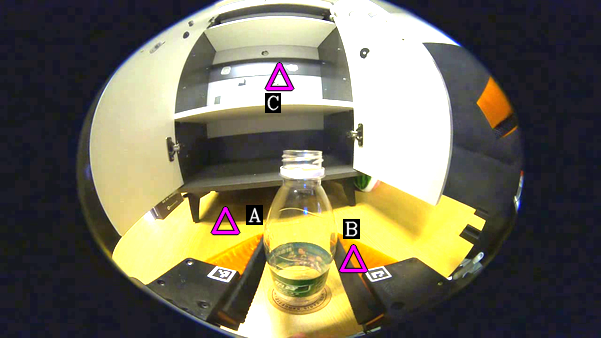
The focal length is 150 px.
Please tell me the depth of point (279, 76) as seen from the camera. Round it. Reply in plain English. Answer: The range from the camera to point (279, 76) is 0.51 meters.
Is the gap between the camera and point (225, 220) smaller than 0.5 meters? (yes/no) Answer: Yes
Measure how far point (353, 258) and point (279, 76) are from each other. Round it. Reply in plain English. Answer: The actual distance between point (353, 258) and point (279, 76) is close to 0.68 meters.
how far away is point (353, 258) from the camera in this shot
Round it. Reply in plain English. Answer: Along the camera's viewing axis, point (353, 258) is 0.09 meters out.
